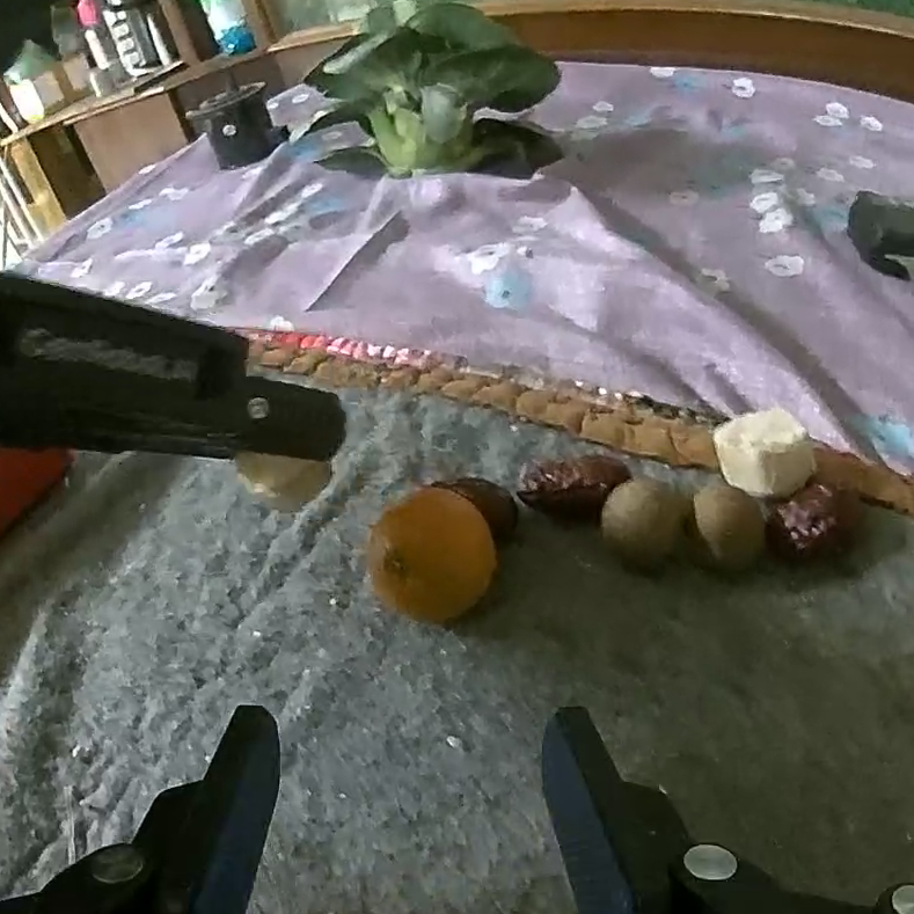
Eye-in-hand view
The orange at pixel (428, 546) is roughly 1.3 inches across.
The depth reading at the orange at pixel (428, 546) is 6.9 inches.
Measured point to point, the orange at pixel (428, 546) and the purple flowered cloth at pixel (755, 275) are 8.3 inches apart.
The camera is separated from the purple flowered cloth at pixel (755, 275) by 10.6 inches.
